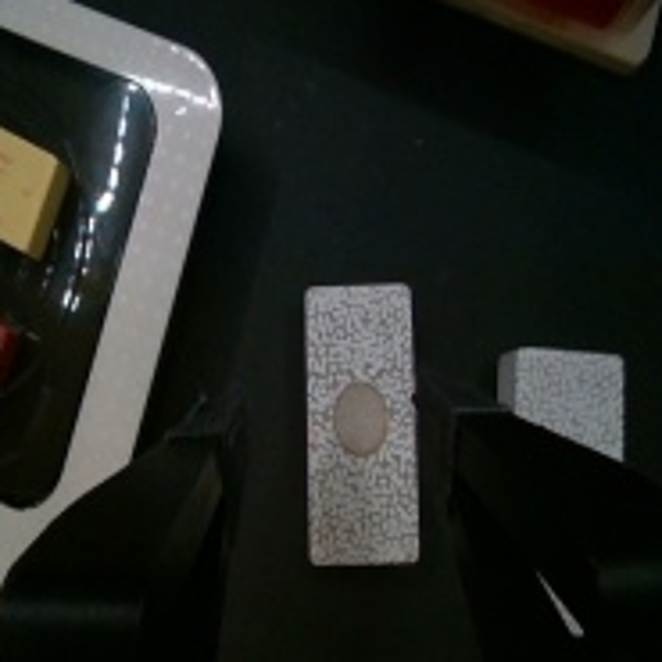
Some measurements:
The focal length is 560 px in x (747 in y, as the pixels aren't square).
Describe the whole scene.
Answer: Two dark gripper fingers reach in from the bottom, with a speckled block between them on a dark surface. Another speckled block sits to the right, and a white-rimmed container with a yellow block and something red is on the left. Part of an object with a red area and a pale edge shows at the top right.
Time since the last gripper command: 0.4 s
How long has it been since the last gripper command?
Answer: It has been 0.4 seconds since the last gripper command.
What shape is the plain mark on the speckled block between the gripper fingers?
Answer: The mark is an oval.
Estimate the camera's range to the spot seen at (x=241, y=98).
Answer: 21.4 cm.
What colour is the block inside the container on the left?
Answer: The block in the container on the left is yellow.
